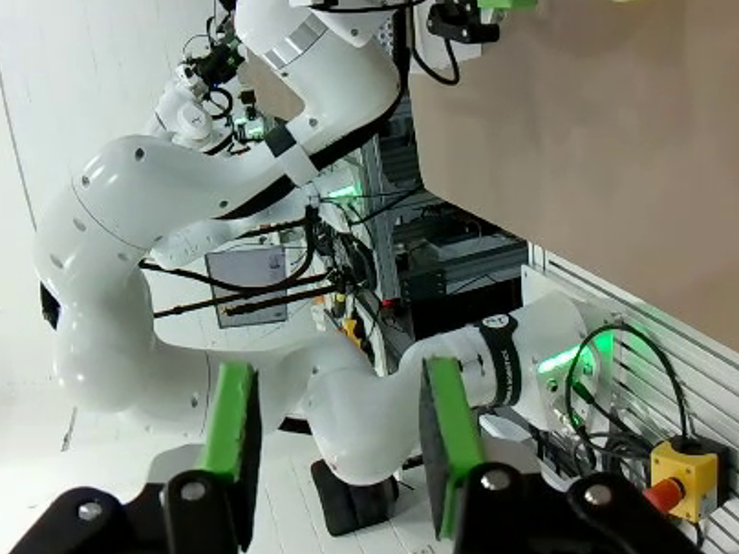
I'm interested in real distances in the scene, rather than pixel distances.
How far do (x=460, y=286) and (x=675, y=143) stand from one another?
1.646 m

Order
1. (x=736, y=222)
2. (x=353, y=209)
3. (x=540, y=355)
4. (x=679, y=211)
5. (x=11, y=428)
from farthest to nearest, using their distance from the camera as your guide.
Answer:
(x=11, y=428) > (x=353, y=209) > (x=540, y=355) > (x=679, y=211) > (x=736, y=222)

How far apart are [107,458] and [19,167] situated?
6.662 ft

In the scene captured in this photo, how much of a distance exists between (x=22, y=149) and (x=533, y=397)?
4154 millimetres

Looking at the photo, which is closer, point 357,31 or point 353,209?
point 357,31

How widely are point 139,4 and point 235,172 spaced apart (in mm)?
4068

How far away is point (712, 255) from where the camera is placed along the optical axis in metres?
0.440

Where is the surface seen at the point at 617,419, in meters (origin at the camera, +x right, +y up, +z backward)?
(0.328, -0.190, -0.826)

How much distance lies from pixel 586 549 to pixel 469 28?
409 mm

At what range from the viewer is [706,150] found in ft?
1.378

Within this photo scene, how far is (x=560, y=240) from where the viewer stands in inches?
25.39

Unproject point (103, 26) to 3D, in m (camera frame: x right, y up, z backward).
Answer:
(-1.765, 1.668, -3.972)

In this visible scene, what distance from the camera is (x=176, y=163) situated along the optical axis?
0.594m

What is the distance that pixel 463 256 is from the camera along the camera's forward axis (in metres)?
2.097

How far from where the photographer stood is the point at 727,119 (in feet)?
1.287

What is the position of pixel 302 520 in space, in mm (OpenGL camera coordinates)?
(-311, -1198, -3112)

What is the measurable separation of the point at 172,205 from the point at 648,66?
428 mm

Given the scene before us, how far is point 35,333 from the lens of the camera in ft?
14.456

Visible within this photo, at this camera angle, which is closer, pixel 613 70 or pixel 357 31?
pixel 613 70

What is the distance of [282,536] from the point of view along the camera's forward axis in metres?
3.003

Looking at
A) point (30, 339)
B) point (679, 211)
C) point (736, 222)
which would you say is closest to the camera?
point (736, 222)

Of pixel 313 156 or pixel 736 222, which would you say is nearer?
pixel 736 222

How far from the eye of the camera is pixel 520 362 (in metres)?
0.848
